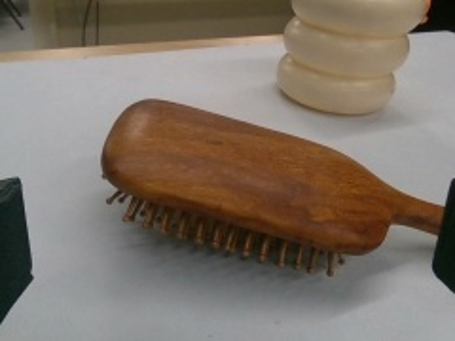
Is the width of the hairbrush greater than 14 cm? Write 1 for yes and 0 for no.
0
Please say whether the cup appears left or right of the hairbrush in the photo.
right
With respect to the cup, where is the hairbrush in depth from the camera: closer or farther?
closer
